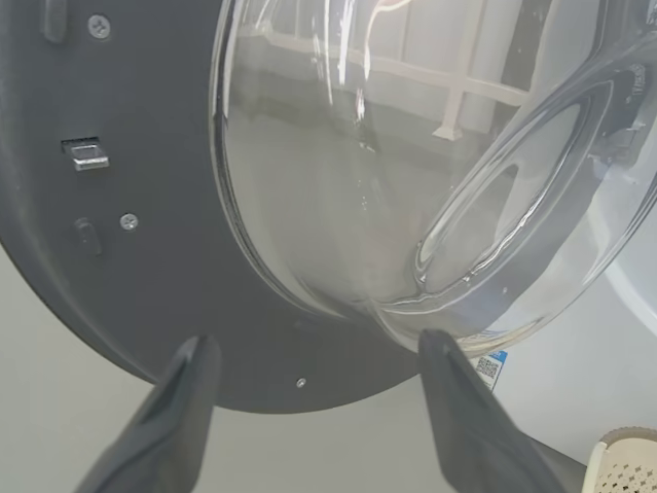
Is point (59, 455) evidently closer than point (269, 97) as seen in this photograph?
No

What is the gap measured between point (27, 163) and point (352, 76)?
0.119 metres

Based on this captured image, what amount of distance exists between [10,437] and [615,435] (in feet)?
2.280

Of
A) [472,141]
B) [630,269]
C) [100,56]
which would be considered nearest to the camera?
[100,56]

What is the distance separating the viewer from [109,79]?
17.0cm

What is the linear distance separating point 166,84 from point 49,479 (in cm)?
55.7

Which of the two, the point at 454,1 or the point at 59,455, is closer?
the point at 454,1

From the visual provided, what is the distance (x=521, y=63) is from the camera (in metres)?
0.210

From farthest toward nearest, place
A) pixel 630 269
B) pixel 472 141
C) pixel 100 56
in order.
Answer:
pixel 630 269
pixel 472 141
pixel 100 56

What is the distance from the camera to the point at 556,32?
21.1 centimetres

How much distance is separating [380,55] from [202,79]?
6.8 cm

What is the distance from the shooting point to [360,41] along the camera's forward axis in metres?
0.189

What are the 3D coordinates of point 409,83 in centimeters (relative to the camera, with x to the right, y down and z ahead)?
(3.3, -6.4, 19.7)

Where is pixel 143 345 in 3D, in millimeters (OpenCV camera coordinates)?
(-83, 45, 224)

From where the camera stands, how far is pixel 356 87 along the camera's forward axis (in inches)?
7.61

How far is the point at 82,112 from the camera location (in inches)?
6.69

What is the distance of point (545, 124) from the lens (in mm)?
222

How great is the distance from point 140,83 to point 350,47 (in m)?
0.077

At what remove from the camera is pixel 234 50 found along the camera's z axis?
7.35 inches

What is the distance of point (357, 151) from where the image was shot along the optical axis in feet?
0.663

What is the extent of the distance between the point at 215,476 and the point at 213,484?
0.034 feet

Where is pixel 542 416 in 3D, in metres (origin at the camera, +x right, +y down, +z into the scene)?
(0.275, 0.218, 0.626)

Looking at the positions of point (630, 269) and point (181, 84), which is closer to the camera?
point (181, 84)
